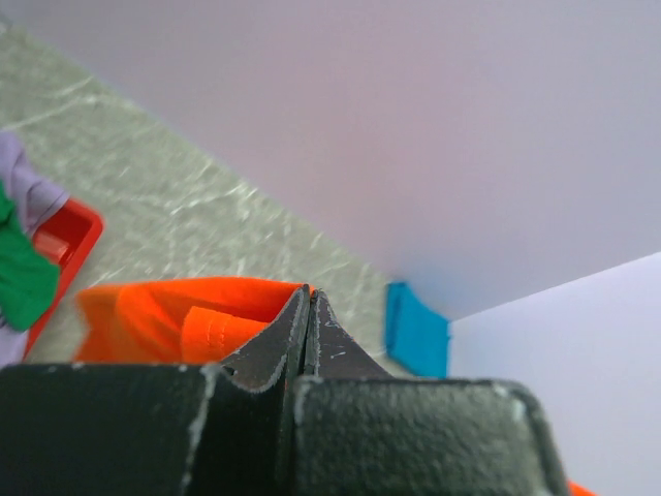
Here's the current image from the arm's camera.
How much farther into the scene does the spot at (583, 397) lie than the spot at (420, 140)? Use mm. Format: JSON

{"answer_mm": 118}

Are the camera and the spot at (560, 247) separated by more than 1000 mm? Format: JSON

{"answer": false}

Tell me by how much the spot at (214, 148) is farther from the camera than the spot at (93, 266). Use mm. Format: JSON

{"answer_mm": 213}

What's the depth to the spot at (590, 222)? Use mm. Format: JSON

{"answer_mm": 800}

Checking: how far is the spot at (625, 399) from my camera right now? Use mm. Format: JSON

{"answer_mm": 757}

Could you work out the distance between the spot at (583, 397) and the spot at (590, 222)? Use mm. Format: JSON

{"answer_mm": 353}

